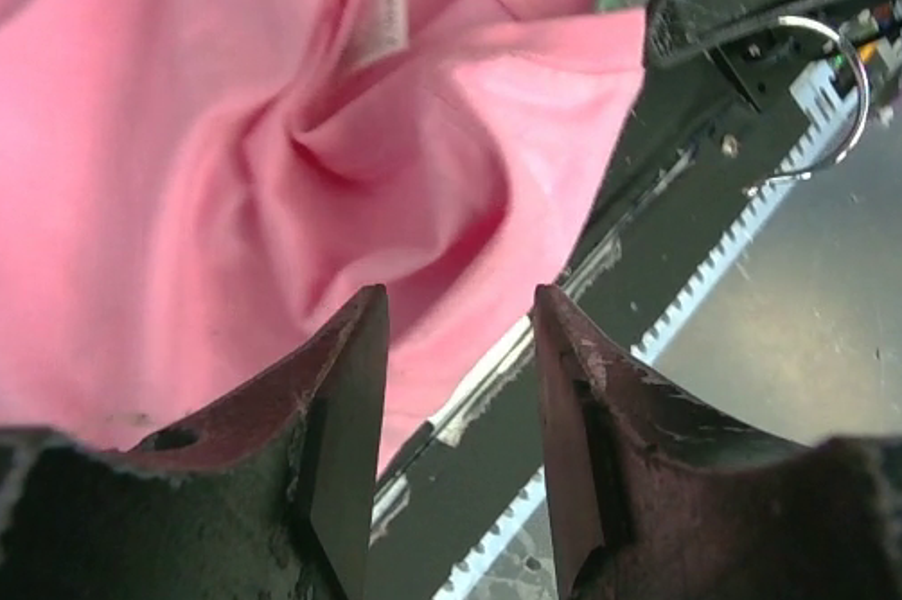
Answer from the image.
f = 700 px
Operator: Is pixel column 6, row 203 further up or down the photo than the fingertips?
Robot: In the photo, pixel column 6, row 203 appears further up.
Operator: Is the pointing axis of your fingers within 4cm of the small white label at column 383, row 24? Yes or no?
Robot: Yes.
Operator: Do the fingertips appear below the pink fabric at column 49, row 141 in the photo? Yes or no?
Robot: Yes.
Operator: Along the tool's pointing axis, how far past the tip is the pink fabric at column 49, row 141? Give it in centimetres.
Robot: I'd say 6.8cm.
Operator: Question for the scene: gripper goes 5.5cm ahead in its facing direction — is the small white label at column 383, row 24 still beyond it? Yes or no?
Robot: Yes.
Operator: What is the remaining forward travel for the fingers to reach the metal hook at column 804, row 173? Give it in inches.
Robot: Approximately 8.0in.
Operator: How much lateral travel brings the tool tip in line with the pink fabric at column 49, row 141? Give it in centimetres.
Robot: 12.2cm left, roughly.
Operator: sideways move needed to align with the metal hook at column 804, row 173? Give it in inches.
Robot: 8.1in right, approximately.
